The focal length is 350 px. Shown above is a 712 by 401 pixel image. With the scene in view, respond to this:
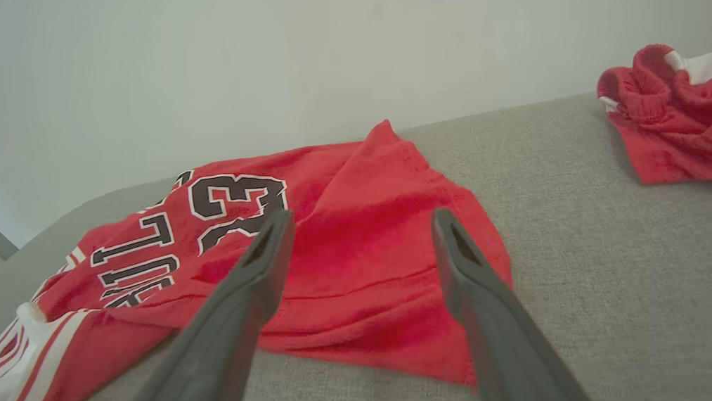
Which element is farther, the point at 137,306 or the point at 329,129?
the point at 329,129

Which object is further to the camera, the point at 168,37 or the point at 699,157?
the point at 168,37

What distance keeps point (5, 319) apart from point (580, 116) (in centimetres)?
57.6

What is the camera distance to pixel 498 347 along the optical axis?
67 mm

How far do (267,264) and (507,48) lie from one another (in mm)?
490

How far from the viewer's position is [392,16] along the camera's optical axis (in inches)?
18.62

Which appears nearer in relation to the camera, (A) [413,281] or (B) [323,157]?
(A) [413,281]

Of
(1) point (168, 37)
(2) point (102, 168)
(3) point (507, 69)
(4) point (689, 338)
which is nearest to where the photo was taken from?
(4) point (689, 338)

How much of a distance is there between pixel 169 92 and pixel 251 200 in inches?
17.67

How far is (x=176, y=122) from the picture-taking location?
65.5 cm

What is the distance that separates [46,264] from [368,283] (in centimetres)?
41.8

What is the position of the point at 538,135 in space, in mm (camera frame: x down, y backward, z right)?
(-57, -288, 158)

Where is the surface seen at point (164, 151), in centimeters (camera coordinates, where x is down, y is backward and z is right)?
(-9.7, -69.9, -38.2)

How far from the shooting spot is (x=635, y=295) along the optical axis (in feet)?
0.496

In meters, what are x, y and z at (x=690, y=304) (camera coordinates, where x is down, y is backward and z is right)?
(0.047, -0.140, 0.151)

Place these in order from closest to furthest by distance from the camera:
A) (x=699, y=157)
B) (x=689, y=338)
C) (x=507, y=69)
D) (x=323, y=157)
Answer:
1. (x=689, y=338)
2. (x=699, y=157)
3. (x=323, y=157)
4. (x=507, y=69)

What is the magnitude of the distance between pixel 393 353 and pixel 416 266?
0.054 meters

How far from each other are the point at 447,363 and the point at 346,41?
1.551 feet

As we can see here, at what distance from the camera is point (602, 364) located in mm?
135

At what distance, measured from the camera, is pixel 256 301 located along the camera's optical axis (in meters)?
0.081

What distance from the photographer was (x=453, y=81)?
0.500 meters

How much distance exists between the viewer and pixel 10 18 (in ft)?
2.025

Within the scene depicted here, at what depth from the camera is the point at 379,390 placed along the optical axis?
15.9 cm
